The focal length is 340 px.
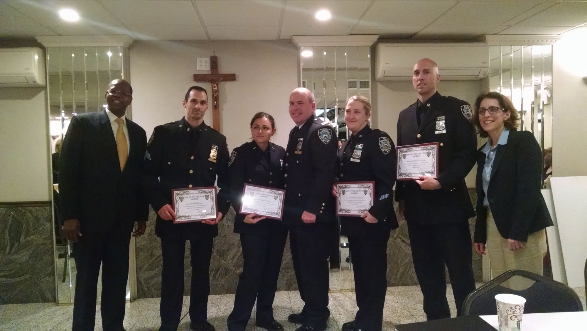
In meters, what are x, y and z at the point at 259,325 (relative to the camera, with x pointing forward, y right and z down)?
(2.50, -0.26, 1.19)

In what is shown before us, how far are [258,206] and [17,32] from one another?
9.10 feet

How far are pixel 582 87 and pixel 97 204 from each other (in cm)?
459

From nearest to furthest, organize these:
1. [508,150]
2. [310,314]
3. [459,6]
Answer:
[508,150]
[310,314]
[459,6]

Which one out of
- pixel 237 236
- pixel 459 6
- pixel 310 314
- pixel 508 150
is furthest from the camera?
pixel 237 236

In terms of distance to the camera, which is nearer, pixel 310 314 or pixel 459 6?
pixel 310 314

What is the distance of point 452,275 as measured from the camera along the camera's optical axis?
2.05m

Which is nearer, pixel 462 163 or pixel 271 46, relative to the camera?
pixel 462 163

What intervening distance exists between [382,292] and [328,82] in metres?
2.07

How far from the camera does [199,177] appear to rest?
88.3 inches

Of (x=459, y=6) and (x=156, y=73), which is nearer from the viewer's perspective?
(x=459, y=6)

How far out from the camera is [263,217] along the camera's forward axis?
7.20ft

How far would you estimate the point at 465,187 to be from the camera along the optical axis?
2127 mm

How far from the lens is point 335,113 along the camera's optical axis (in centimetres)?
339

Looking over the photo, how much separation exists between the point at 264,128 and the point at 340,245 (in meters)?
1.68

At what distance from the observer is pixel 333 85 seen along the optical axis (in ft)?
11.1

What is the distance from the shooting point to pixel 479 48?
330 centimetres

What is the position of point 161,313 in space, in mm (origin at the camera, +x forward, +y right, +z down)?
(2236, -879, 988)

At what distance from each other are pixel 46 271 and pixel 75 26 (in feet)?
7.46

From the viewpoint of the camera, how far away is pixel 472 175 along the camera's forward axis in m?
3.56

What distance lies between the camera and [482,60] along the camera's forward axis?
329cm

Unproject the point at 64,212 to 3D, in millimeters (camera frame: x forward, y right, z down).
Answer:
(2051, -1400, 290)

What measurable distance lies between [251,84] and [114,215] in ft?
6.04
